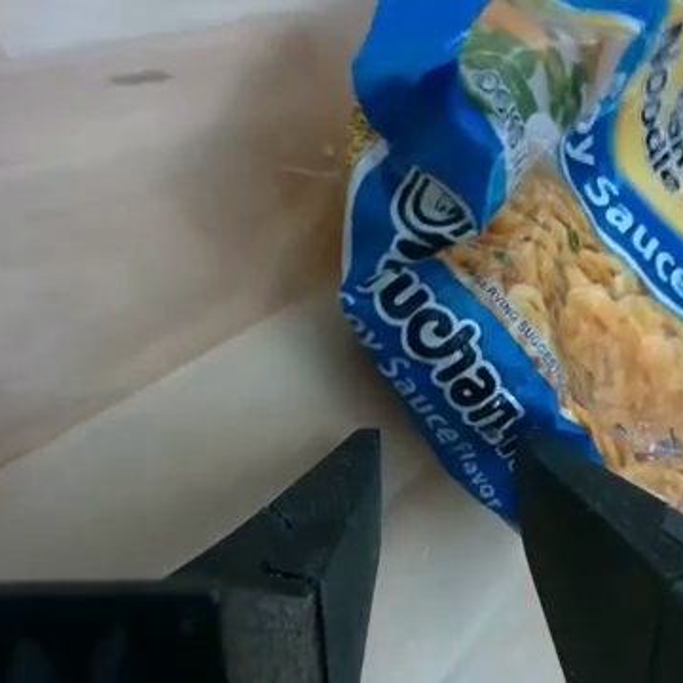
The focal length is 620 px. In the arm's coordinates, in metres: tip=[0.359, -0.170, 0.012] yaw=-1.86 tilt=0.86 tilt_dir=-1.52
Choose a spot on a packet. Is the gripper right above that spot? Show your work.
Packet: at (537, 315)
Spot straight below the gripper: (451, 454)
Error right in the picture ≈ 0.006 m
Error up in the picture ≈ 0.024 m
Picture right, in the arm's axes = (cos(yaw), sin(yaw)) = (cos(-1.86), sin(-1.86)) = (-0.285, -0.958)
Picture up, in the arm's axes = (-sin(yaw), cos(yaw)) = (0.958, -0.285)
Move = error right * picture right + error up * picture up = 0.006 * (-0.285, -0.958) + 0.024 * (0.958, -0.285) = (0.021, -0.013) m
New position = tip + move = (0.359, -0.170) + (0.021, -0.013) = (0.380, -0.183) m
Length of the move = sqrt(0.021^2 + (-0.013)^2) = 0.025 m
Lined up (within 0.02 m)? 0.025 >= 0.02, so no
